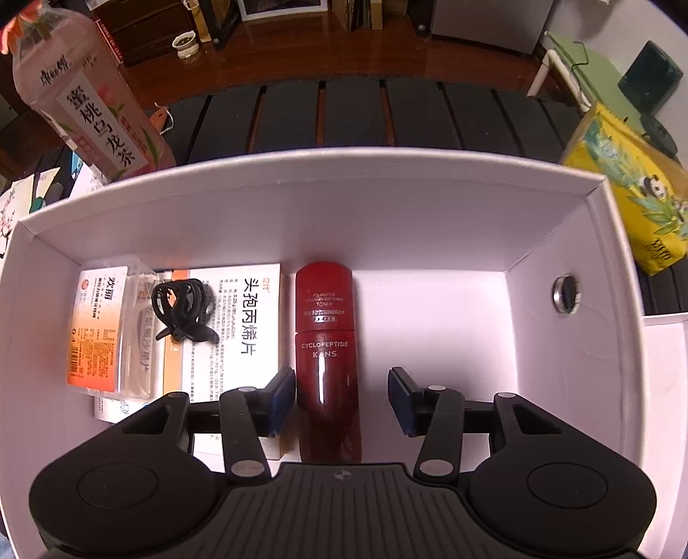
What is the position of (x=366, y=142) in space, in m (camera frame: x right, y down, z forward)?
(0.018, -0.129, 0.238)

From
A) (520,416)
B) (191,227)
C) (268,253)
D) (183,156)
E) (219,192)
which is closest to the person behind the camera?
(520,416)

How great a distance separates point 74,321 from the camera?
0.14 m

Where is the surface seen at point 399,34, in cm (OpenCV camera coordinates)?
(24.9, -117.8, 103.6)

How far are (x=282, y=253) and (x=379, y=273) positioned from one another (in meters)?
0.06

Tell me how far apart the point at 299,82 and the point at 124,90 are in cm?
18.0

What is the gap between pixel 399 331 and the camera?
0.616ft

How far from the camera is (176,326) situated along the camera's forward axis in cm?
15.1

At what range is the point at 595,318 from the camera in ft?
0.34

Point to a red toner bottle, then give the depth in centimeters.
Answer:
(327,357), 15.7 centimeters

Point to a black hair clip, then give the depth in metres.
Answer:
[183, 311], 0.150 metres

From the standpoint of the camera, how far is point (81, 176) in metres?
0.23

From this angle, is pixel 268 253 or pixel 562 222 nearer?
pixel 562 222

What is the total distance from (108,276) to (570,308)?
0.25m

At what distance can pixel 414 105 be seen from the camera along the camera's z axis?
0.25 m

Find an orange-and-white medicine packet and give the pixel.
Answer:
(97,331)

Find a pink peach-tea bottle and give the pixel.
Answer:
(81, 94)

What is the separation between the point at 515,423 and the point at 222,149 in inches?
11.06

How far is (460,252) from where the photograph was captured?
16.6 centimetres

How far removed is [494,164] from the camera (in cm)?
9.4

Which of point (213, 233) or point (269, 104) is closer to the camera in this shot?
point (213, 233)

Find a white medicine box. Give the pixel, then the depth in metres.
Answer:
[241, 326], 0.171 metres
